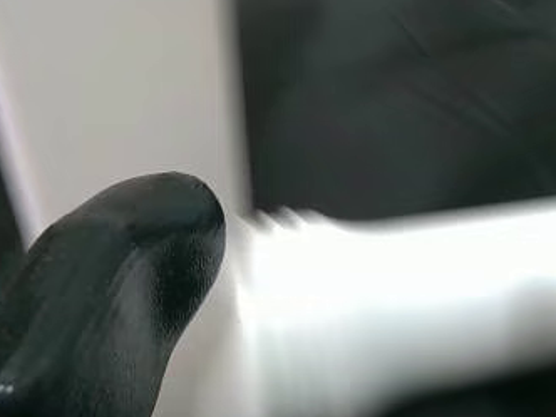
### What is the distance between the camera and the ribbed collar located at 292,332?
129 millimeters

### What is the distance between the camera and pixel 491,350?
143 millimeters

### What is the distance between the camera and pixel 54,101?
110 millimeters

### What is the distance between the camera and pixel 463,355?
142 millimeters

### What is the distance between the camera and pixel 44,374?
61 millimeters

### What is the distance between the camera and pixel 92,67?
109 millimeters

